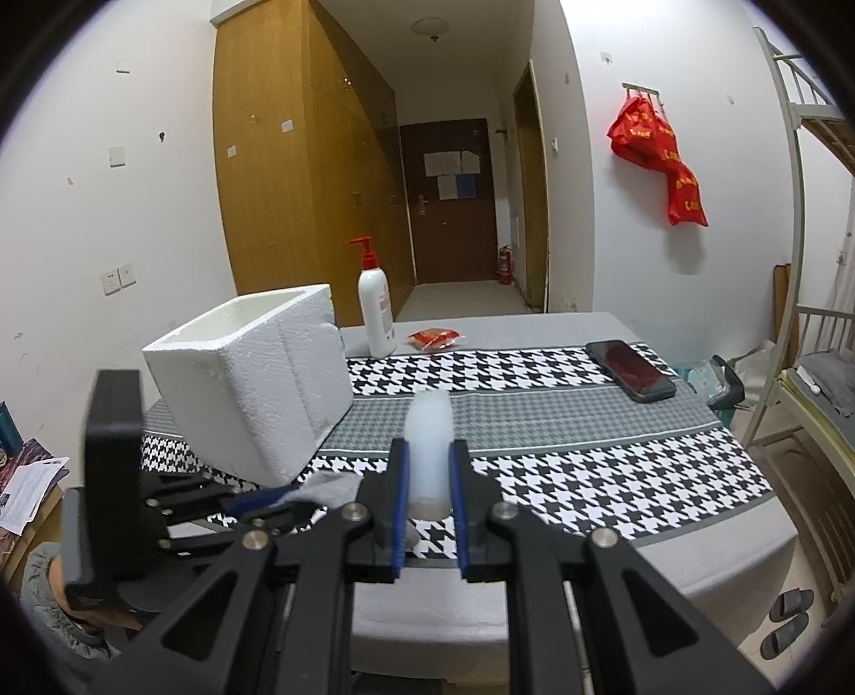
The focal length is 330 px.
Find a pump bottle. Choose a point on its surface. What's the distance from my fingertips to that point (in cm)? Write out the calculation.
Where the fingertips would meet: at (430, 454), depth ≈ 12.9 cm
Pump bottle: at (375, 305), depth ≈ 50.6 cm
Ahead = object depth - fingertip depth = 50.6 - 12.9 = 37.7 cm
Right of the fingertips ≈ -8.3 cm
Down from the fingertips ≈ -12.8 cm
Straight-line distance = √(ahead² + right² + down²) = √(37.7² + (-8.3)² + (-12.8)²) = 40.7 cm
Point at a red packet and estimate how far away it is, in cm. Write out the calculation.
Location: (434, 338)
Opposite edges: (409, 341), (459, 336)
Size in the image = √((459 - 409)² + (341 - 336)²) = 50 px
Real size ≈ 8.9 cm
Distance from the camera = focal length × real size / size in the image = 330 × 8.9 / 50 = 58.7 cm
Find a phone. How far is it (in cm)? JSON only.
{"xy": [629, 370], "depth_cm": 40.2}
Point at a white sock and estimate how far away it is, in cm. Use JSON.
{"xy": [331, 488], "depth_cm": 20.1}
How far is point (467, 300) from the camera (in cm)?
333.0
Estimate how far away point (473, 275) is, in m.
3.965
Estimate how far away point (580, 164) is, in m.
1.194
